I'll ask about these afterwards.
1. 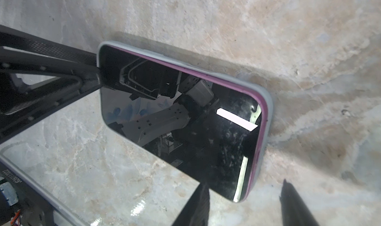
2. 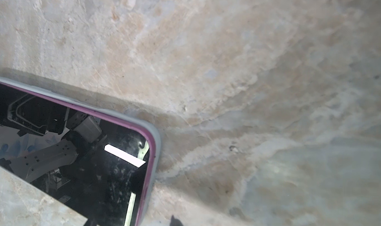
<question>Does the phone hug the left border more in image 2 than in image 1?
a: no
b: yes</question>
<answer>b</answer>
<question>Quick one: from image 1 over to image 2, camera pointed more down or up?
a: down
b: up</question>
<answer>b</answer>
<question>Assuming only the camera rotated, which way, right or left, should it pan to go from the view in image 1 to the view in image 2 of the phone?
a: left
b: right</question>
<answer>b</answer>
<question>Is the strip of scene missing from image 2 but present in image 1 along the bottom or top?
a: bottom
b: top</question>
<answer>a</answer>
